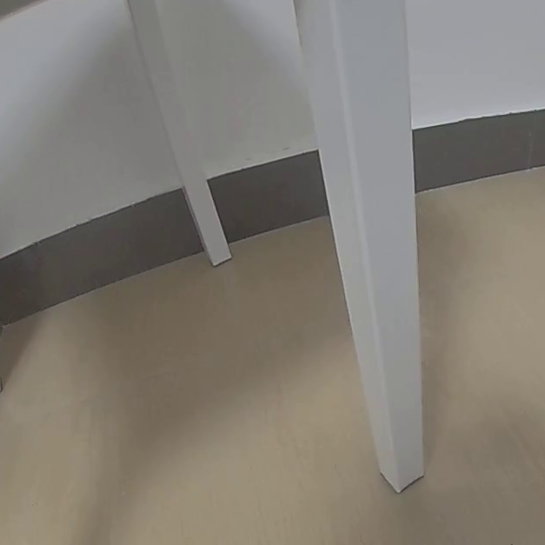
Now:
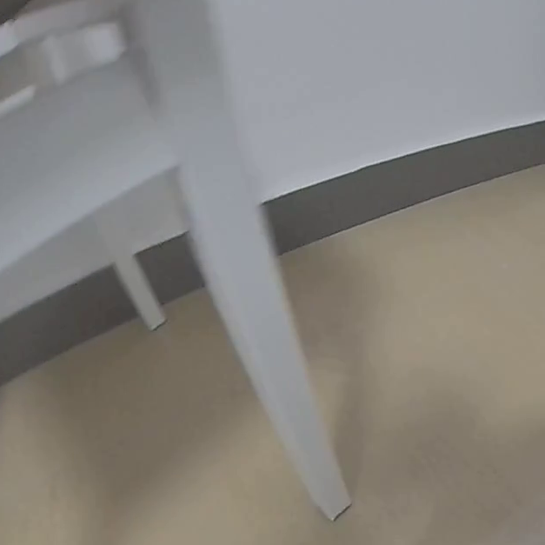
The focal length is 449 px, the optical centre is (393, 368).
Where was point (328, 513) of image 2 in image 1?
[394, 483]
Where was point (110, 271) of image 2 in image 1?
[179, 196]
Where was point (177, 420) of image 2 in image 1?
[229, 359]
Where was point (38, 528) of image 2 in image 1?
[55, 458]
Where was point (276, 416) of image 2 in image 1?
[362, 316]
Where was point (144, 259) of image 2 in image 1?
[217, 188]
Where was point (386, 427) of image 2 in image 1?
[471, 392]
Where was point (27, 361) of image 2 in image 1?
[77, 285]
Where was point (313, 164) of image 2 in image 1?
[411, 109]
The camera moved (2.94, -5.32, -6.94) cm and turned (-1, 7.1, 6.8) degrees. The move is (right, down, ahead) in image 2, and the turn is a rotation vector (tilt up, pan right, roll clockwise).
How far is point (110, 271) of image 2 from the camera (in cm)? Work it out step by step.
In image 1: (179, 196)
Lens distortion: too large to triangulate
Estimated depth ≈ 51.9 cm
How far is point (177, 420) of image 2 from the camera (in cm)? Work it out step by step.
In image 1: (229, 359)
Lens distortion: too large to triangulate
Estimated depth ≈ 48.6 cm
